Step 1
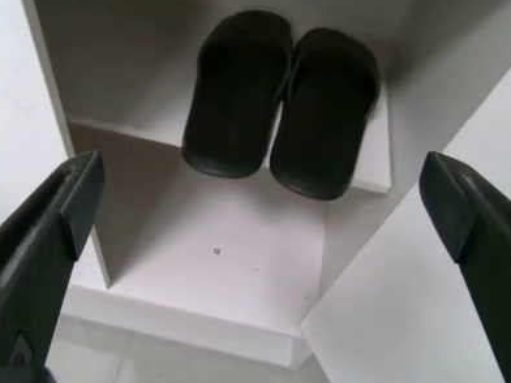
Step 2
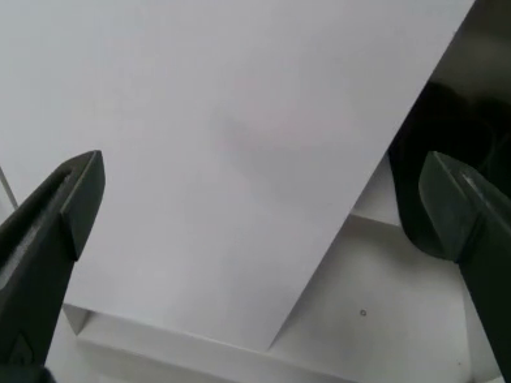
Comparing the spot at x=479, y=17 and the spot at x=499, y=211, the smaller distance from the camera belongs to the spot at x=499, y=211.
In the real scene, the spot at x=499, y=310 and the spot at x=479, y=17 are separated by 33.5 centimeters, point to point.
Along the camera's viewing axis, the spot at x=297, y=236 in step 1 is 47.3 centimeters out.
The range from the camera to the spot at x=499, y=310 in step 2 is 9.4 centimeters.
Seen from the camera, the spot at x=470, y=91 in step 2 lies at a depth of 39.4 centimeters.
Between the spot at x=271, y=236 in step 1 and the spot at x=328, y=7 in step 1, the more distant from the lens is the spot at x=271, y=236 in step 1.
